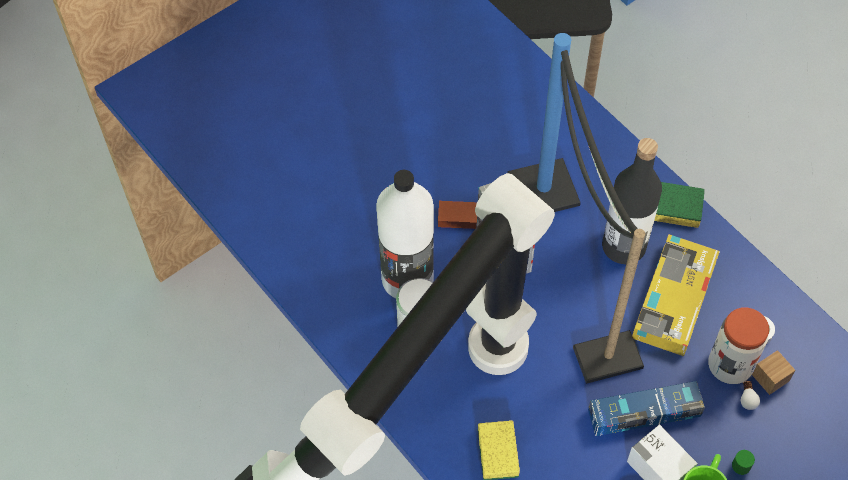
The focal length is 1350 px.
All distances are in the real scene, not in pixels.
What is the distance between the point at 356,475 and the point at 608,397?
0.917m

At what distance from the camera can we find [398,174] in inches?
79.74

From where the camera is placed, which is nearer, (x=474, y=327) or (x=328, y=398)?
(x=328, y=398)

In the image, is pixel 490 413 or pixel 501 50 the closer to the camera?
pixel 490 413

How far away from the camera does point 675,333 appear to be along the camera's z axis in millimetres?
2192

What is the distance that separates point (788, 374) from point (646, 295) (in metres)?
0.258

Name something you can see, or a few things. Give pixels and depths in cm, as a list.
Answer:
- block (773, 372): 215.1 cm
- box (660, 457): 206.0 cm

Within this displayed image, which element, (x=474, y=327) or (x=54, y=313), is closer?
(x=474, y=327)

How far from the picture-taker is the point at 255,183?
2.389 metres

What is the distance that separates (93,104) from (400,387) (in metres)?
1.084

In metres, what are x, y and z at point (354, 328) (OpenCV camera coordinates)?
(-0.115, 0.147, 2.244)

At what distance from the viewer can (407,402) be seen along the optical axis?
217.6 centimetres

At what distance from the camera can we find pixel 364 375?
68.91 inches

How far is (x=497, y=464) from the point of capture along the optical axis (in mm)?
2094

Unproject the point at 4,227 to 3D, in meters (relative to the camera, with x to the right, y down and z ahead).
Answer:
(-0.997, -0.030, 3.219)

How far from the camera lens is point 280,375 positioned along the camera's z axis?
301.9 centimetres

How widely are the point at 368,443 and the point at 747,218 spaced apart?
174.6 centimetres

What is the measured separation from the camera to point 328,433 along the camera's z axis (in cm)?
171.0
